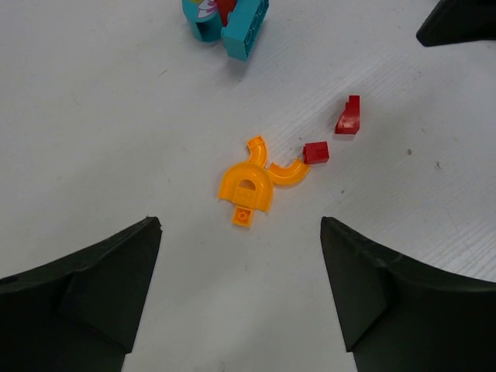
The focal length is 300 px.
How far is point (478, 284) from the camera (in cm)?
6.7
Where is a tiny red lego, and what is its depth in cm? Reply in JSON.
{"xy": [315, 153], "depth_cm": 26.7}
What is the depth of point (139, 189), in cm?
29.3
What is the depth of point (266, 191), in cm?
26.9
